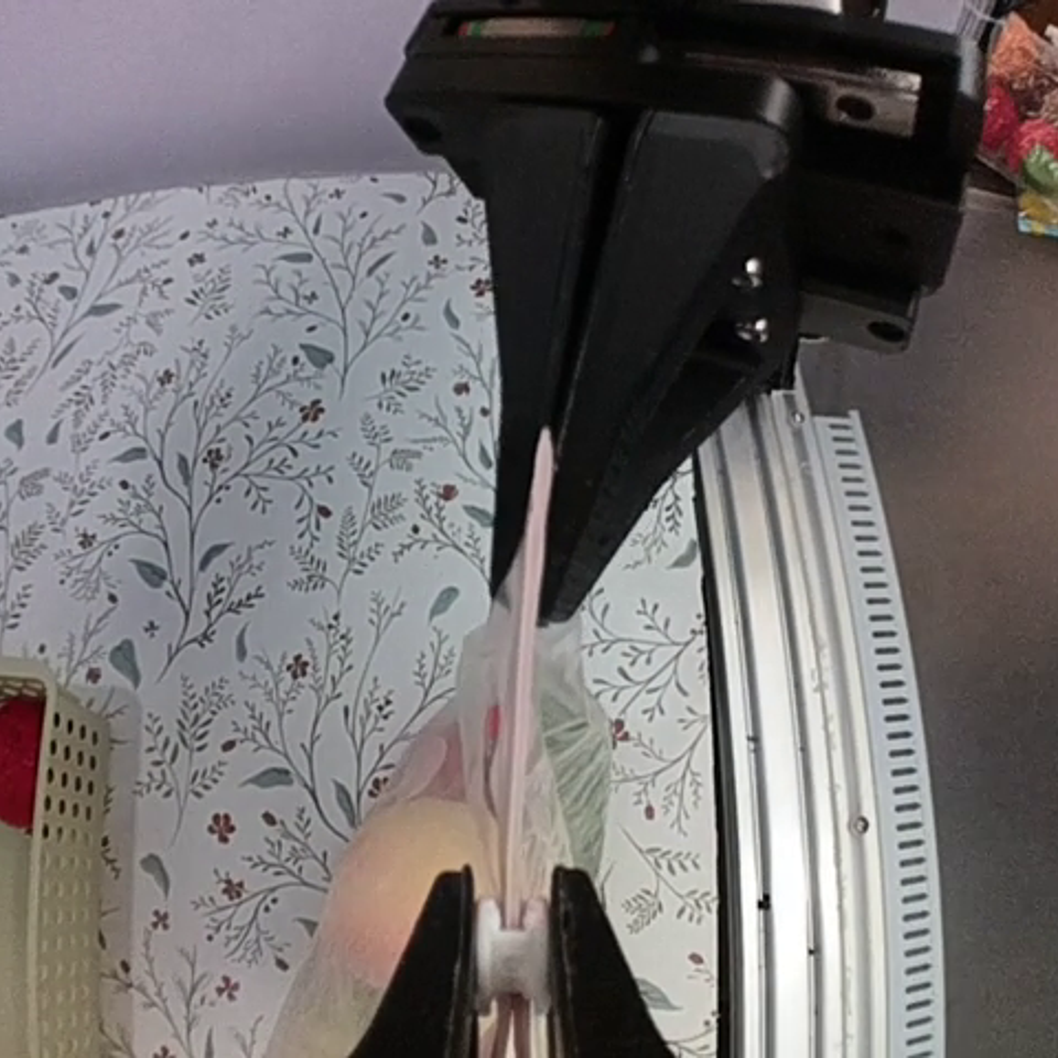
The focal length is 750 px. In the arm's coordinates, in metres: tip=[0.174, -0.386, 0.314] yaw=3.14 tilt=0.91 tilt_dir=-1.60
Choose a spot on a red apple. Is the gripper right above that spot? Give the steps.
Red apple: at (3, 743)
Going straight down, the gripper lands at: (511, 899)
Error right in the picture ≈ -0.263 m
Error up in the picture ≈ 0.046 m
Picture right, in the arm's axes = (cos(yaw), sin(yaw)) = (cos(3.14), sin(3.14)) = (-1.000, 0.002)
Picture up, in the arm's axes = (-sin(yaw), cos(yaw)) = (-0.002, -1.000)
Move = error right × picture right + error up × picture up = -0.263 × (-1.000, 0.002) + 0.046 × (-0.002, -1.000) = (0.263, -0.047) m
Goal = tip + move = (0.174, -0.386) + (0.263, -0.047) = (0.437, -0.433) m
Distance to move = √(0.263² + (-0.047)²) = 0.267 m
Lined up (within 0.02 m)? 0.267 ≥ 0.02, so no
